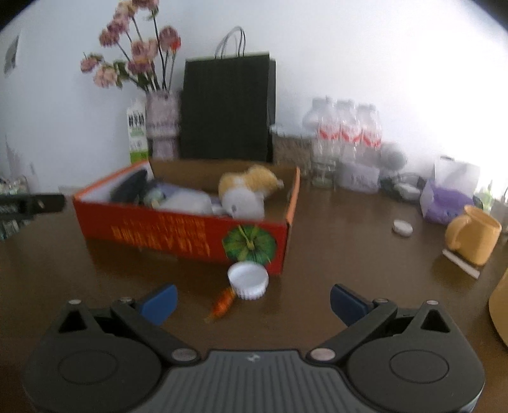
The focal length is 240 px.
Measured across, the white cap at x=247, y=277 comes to 4.1 cm.
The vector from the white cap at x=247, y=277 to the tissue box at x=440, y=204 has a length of 45.7 cm.
